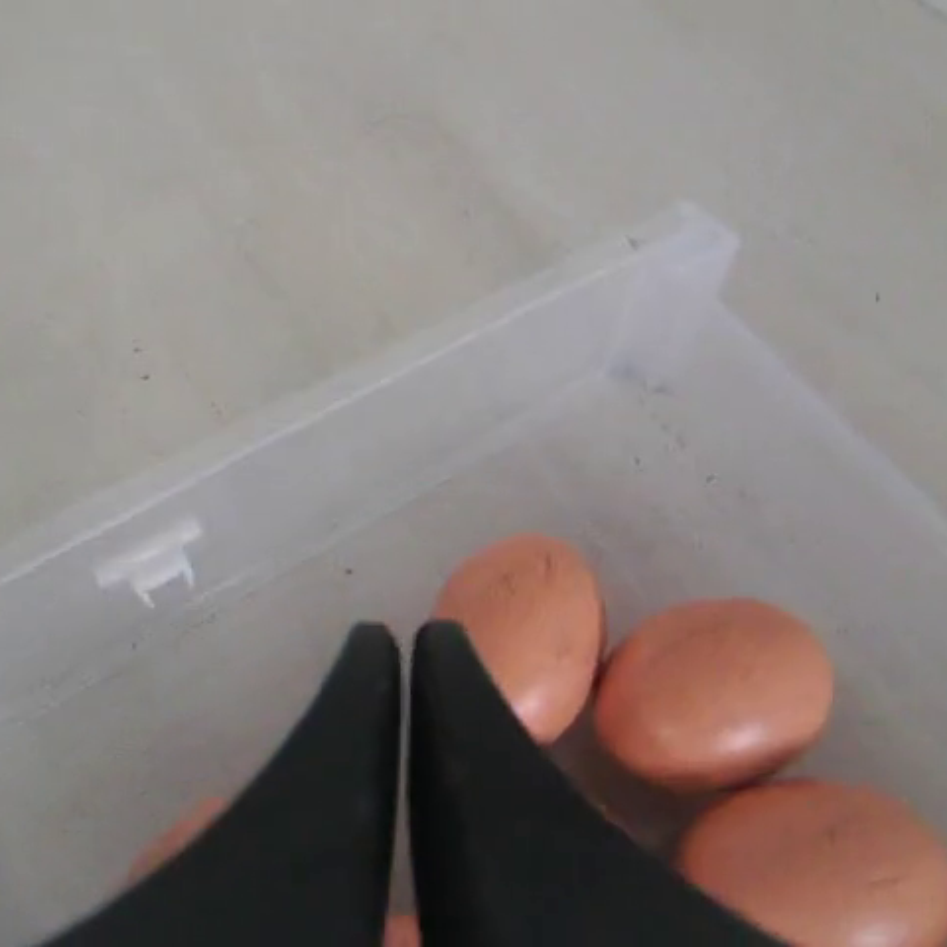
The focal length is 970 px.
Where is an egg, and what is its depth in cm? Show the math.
Pixel: (713, 689)
Edges: (596, 695), (831, 695)
Apparent size = 831 - 596 = 235 px
Real size: about 5.4 cm
Distance = focal length * real size / apparent size = 970 * 5.4 / 235 = 22.3 cm
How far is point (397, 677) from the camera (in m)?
0.102
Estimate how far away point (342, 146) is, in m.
0.399
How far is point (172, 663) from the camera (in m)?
0.273
